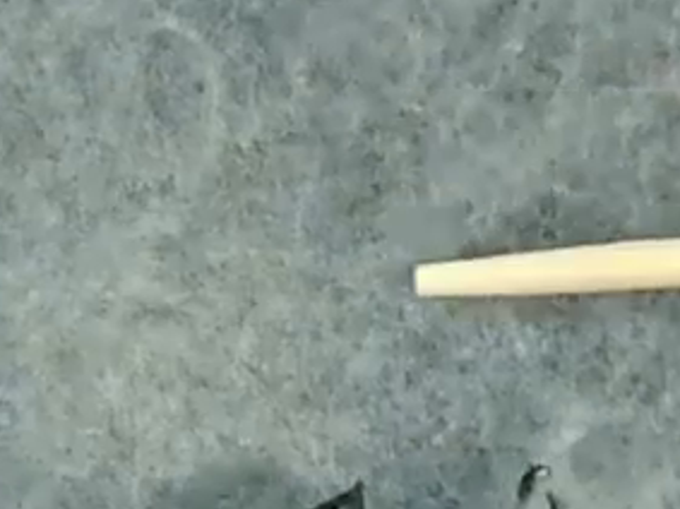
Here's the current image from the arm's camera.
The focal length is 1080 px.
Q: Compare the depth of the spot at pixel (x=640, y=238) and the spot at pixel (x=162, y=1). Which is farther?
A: the spot at pixel (x=162, y=1)
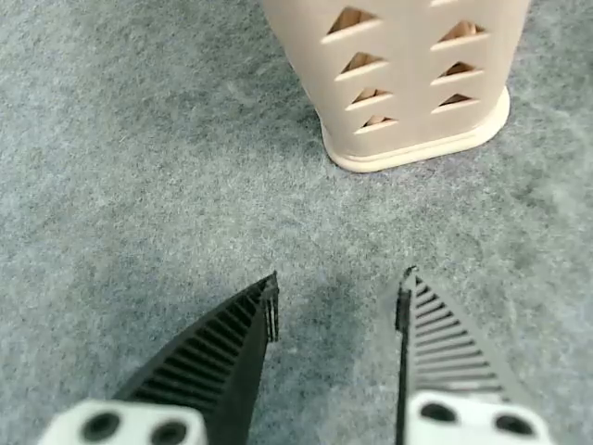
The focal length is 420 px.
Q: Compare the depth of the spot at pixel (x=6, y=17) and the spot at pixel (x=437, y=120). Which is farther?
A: the spot at pixel (x=6, y=17)
